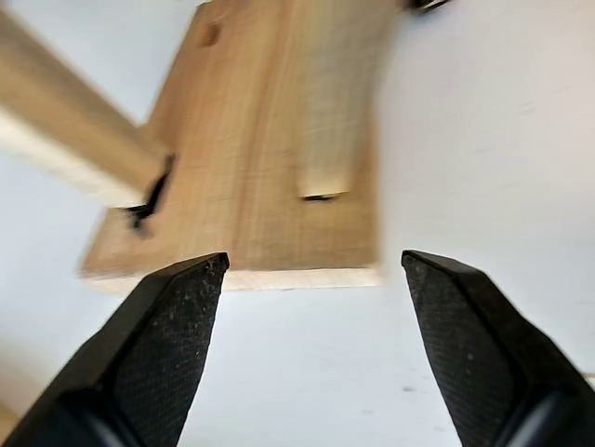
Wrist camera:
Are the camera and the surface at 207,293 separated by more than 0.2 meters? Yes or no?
no
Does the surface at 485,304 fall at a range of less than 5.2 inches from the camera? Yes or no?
yes
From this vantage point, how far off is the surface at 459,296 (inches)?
2.6 inches
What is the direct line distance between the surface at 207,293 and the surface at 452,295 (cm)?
6.8 centimeters
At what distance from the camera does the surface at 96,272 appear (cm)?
15.4 centimeters
